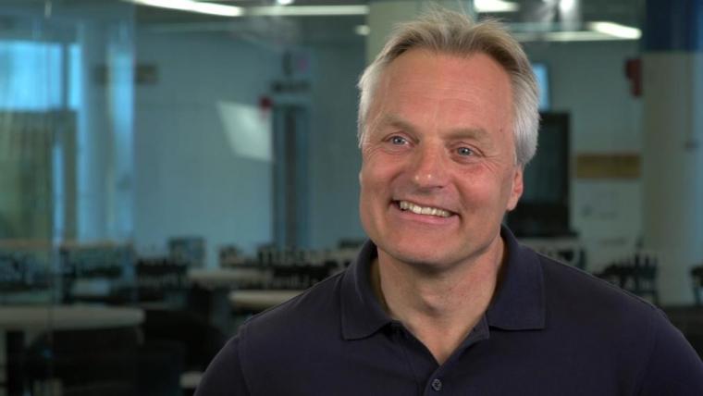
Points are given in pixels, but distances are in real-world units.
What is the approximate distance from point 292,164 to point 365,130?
5318 millimetres

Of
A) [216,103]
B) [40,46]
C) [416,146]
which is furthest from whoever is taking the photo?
[216,103]

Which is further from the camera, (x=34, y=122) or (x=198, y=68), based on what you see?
(x=198, y=68)

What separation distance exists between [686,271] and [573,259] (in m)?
0.52

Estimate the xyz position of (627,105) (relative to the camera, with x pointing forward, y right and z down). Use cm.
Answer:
(643, 115, -38)

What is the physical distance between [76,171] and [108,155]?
49 centimetres

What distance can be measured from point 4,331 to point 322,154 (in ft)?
5.69

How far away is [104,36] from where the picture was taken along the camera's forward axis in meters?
6.95

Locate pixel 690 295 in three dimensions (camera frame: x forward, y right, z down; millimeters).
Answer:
(6371, 1403, 404)

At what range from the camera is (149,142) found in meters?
7.76

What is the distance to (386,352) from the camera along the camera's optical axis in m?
1.95

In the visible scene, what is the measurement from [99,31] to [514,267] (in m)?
5.06

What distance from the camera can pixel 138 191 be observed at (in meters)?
7.76

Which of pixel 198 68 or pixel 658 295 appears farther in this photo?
pixel 198 68

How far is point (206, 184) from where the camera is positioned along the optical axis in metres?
7.79

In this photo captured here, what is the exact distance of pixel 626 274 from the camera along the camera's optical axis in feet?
21.4

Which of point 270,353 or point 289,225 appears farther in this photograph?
point 289,225

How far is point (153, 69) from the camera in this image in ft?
25.4

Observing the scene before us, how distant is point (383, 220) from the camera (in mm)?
1920

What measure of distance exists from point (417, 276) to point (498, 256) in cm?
16

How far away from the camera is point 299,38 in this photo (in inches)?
284

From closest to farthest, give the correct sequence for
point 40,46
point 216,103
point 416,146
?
1. point 416,146
2. point 40,46
3. point 216,103

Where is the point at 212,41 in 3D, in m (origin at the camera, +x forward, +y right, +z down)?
(7.54, -0.68, -0.77)
